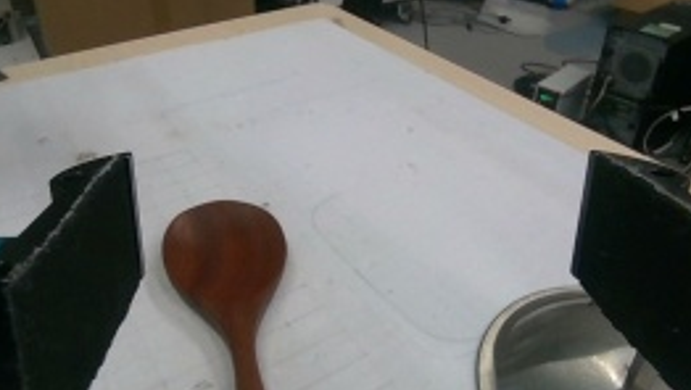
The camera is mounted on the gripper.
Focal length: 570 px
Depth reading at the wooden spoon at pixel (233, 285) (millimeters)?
About 309 mm
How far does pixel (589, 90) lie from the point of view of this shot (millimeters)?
About 1726 mm
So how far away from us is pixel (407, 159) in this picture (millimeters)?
About 443 mm
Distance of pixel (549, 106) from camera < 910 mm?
No
